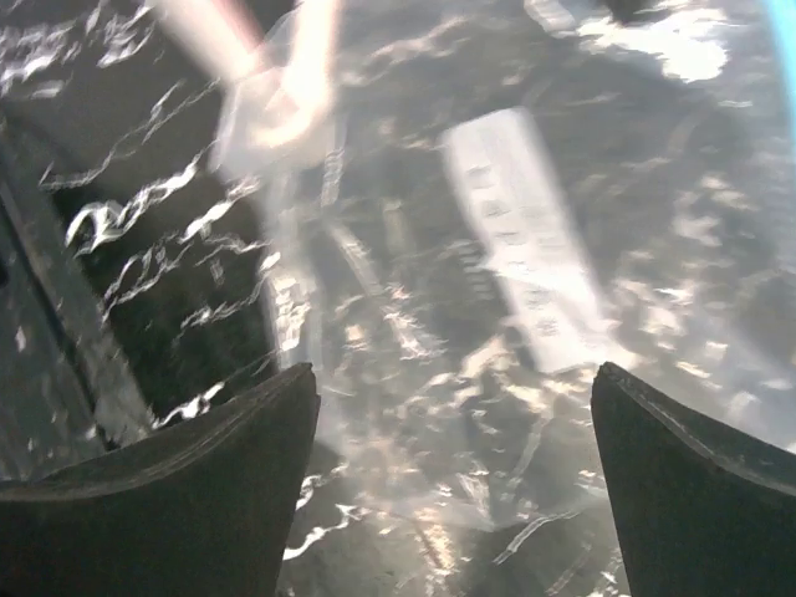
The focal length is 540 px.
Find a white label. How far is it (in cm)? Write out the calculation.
Position in the image: (500, 171)
Endpoints: (479, 118), (576, 366)
Span in pixels = √((576 − 479)² + (366 − 118)²) = 266 px
True span ≈ 15.0 cm
Depth = focal length × true span ÷ span in pixels = 540 × 15.0 ÷ 266 = 30.5 cm
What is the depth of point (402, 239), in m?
0.301
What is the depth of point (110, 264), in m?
0.313
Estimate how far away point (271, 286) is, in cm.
30.3
